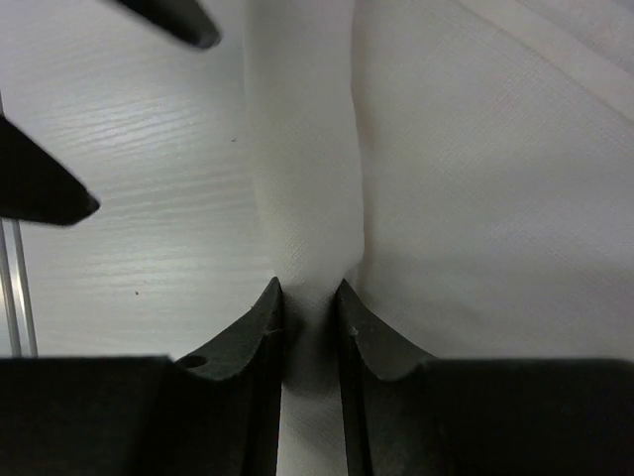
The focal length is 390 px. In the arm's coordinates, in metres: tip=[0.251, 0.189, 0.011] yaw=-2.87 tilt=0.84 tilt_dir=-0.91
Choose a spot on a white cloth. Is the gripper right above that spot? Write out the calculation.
White cloth: pixel (482, 139)
Spot straight below the gripper: (310, 293)
Offset right in the image ≈ 0.060 m
Offset up in the image ≈ 0.055 m
Image right, in the arm's axes = (cos(yaw), sin(yaw)) = (cos(-2.87), sin(-2.87)) = (-0.963, -0.268)
Image up, in the arm's axes = (-sin(yaw), cos(yaw)) = (0.268, -0.963)
Move = offset right × image right + offset up × image up = 0.060 × (-0.963, -0.268) + 0.055 × (0.268, -0.963) = (-0.043, -0.069) m
New position = tip + move = (0.251, 0.189) + (-0.043, -0.069) = (0.208, 0.120) m
Length of the move = √((-0.043)² + (-0.069)²) = 0.081 m
Lined up (within 0.02 m)? 0.081 ≥ 0.02, so no
